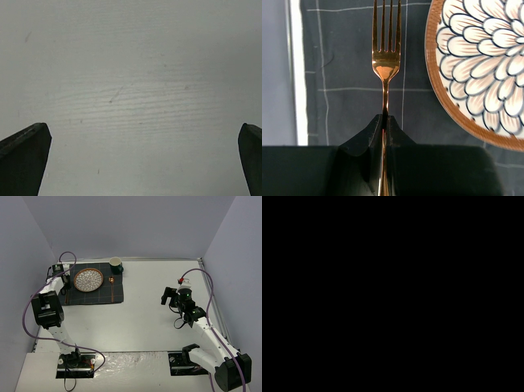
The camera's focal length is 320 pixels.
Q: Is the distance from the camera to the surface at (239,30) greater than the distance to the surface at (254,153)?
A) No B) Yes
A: B) Yes
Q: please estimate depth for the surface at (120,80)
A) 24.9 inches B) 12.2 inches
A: B) 12.2 inches
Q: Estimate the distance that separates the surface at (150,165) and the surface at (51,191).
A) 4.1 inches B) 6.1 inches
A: A) 4.1 inches
